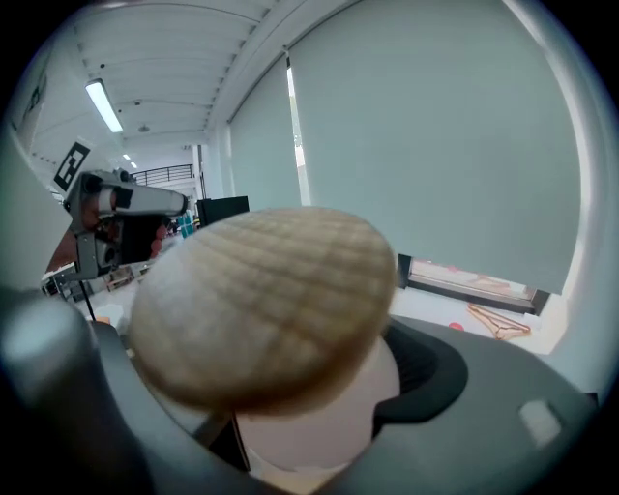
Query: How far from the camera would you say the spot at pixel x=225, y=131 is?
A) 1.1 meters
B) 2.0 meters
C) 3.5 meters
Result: B
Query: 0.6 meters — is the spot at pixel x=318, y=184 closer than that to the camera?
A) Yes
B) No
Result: B
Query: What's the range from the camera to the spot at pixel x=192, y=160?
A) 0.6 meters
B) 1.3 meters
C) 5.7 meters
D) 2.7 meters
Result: C
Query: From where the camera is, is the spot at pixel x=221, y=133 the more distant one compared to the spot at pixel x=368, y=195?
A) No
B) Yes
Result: B
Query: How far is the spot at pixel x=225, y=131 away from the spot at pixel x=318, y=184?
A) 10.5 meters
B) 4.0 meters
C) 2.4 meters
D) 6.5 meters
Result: C
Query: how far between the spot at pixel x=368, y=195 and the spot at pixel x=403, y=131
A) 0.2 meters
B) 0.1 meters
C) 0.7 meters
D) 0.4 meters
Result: D
